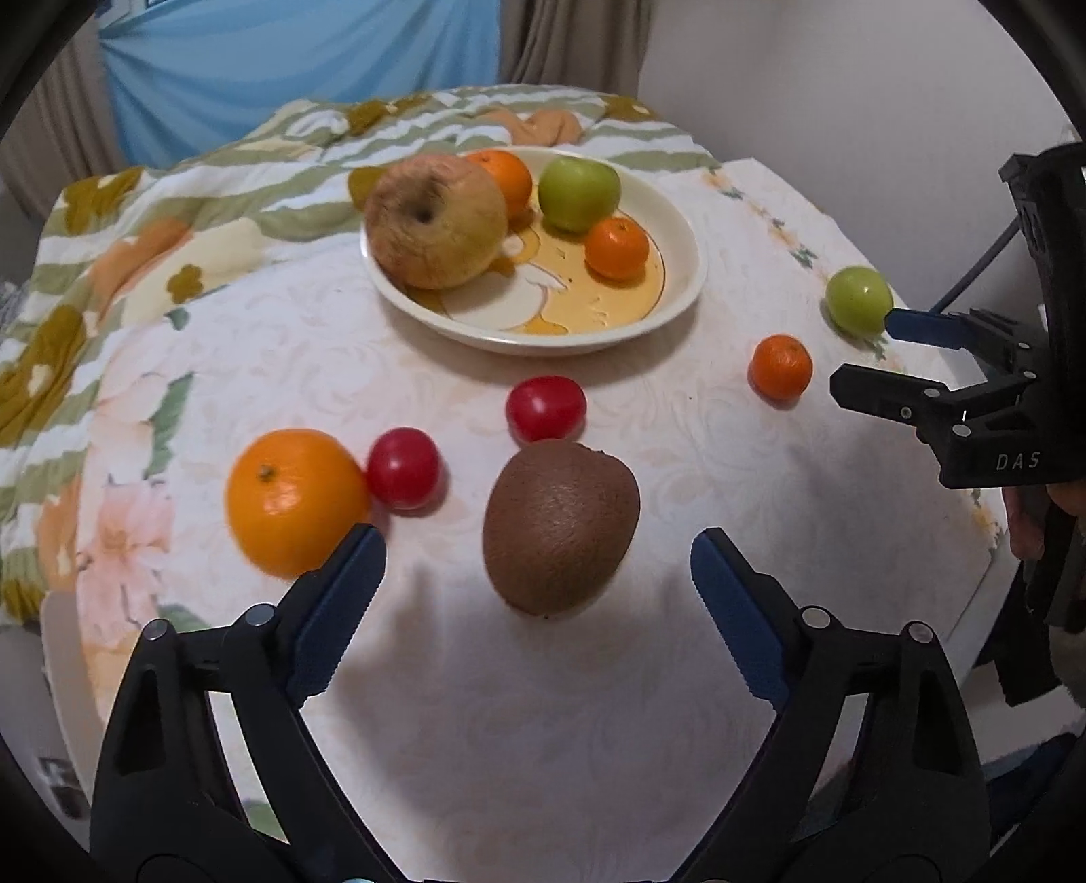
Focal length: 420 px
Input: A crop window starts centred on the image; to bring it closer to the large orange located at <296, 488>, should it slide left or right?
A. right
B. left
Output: B.
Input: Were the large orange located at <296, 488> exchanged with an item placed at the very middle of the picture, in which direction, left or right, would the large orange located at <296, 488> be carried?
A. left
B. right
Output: B.
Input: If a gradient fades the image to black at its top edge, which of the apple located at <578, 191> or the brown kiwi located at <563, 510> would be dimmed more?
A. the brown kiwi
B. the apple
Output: B.
